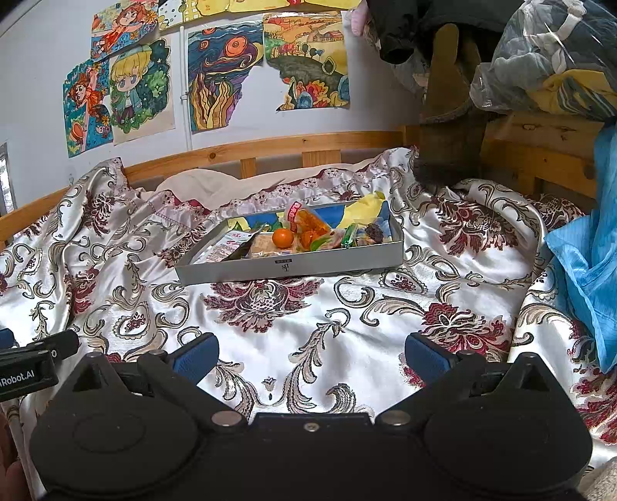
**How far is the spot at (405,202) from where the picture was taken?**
22.4 inches

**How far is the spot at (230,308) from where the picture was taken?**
15.0 inches

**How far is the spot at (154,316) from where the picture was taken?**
13.6 inches

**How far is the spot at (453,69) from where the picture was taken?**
15.4 inches

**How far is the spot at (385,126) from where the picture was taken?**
33.6 inches

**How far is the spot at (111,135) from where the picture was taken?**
30.0 inches

